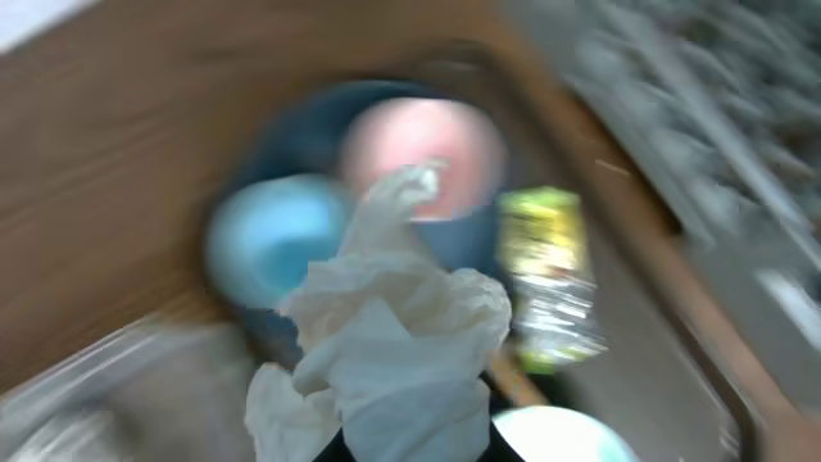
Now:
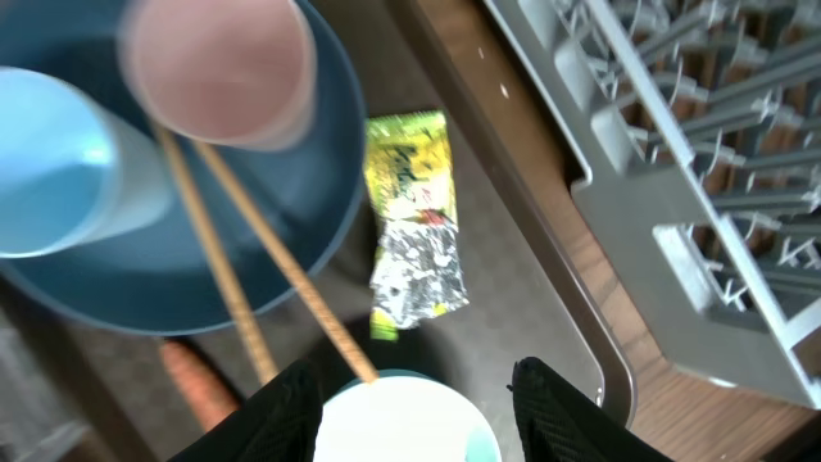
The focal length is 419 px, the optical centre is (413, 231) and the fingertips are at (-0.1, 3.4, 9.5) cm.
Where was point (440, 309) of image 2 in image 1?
[578, 356]
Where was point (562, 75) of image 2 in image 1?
[658, 150]
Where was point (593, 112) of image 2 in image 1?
[690, 179]
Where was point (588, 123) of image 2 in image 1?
[686, 188]
